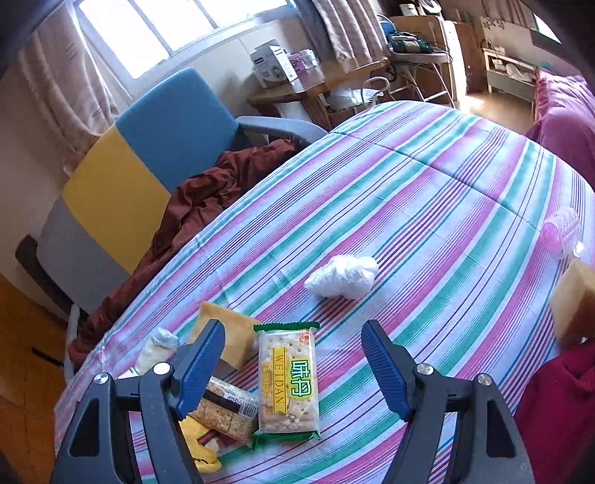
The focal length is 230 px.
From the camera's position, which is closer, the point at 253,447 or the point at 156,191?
the point at 253,447

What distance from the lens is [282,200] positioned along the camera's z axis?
34.5 centimetres

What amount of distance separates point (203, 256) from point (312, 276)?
0.212 meters

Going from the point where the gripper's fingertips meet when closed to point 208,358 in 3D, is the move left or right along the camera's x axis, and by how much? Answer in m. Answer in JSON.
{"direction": "left", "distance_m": 0.038}

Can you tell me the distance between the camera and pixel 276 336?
200 millimetres

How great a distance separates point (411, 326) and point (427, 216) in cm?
13.0

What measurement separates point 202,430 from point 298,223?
27.0 cm

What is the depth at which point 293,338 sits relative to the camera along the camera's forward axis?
195 mm

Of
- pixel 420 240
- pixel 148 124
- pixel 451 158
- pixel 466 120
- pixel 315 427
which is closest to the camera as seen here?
pixel 315 427

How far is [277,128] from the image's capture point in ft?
1.852

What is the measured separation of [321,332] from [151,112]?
921 millimetres

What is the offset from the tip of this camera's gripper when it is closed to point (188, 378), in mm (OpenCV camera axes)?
(-39, 7, -59)

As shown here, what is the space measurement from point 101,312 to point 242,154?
541mm

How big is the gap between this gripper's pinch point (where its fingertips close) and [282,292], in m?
0.125

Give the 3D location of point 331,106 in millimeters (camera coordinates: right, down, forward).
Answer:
(160, -636, 788)

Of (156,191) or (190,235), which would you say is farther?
(156,191)

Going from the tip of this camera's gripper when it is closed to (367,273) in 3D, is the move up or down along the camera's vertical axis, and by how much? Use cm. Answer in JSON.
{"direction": "up", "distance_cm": 2.5}

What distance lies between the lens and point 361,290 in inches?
7.75

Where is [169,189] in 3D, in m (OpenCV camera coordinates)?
(-0.472, -0.269, 0.755)

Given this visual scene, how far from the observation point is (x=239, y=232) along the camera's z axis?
1.132 ft

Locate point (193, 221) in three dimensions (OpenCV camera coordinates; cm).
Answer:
(-23.1, -8.9, 49.2)

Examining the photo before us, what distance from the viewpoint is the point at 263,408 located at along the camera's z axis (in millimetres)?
158

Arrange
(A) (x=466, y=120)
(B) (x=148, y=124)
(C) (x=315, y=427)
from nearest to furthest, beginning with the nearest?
(C) (x=315, y=427) < (A) (x=466, y=120) < (B) (x=148, y=124)

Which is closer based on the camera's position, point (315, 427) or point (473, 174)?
point (315, 427)

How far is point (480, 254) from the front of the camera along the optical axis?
17.2 centimetres

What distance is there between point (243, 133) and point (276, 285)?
2.512ft

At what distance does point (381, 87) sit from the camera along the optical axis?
73.5 centimetres
